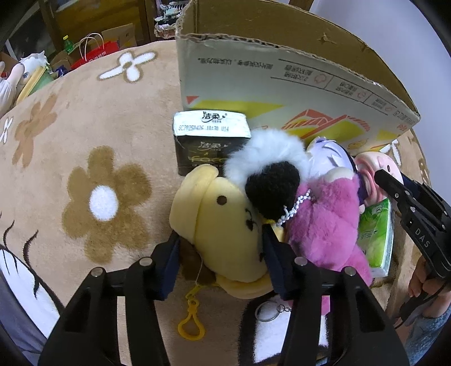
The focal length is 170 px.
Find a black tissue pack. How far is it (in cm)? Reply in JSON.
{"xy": [211, 140], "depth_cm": 9.9}
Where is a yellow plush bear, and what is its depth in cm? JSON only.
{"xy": [223, 225], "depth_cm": 9.9}
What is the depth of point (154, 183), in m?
0.146
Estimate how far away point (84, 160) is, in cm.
14.5
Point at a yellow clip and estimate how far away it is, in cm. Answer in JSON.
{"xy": [191, 329], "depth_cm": 11.0}
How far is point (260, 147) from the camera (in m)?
0.098
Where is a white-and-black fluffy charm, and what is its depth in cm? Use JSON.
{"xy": [267, 160], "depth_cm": 9.8}
